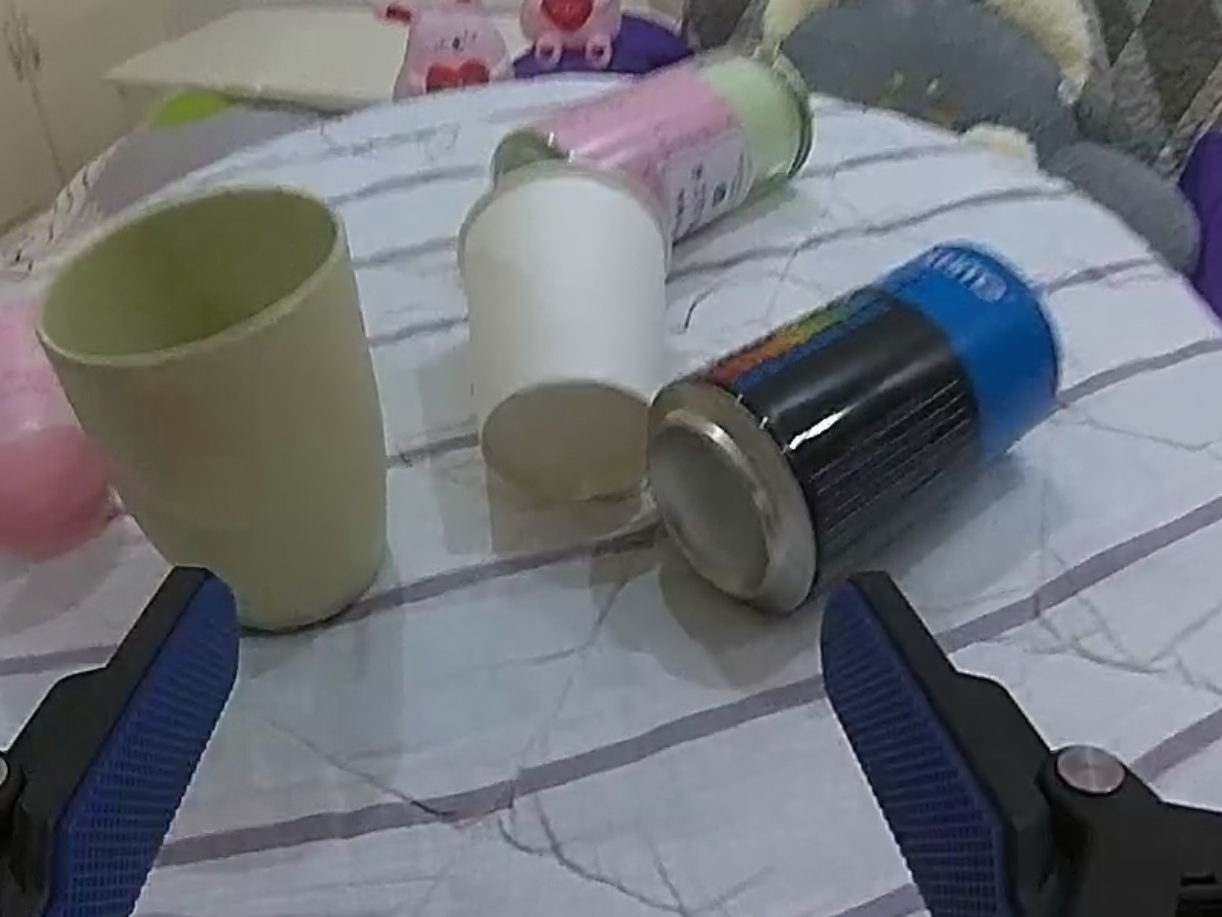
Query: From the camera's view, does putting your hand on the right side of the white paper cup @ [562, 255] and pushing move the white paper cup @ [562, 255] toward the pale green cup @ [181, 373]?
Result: yes
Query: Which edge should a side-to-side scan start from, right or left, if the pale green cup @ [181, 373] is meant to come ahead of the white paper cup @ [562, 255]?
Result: left
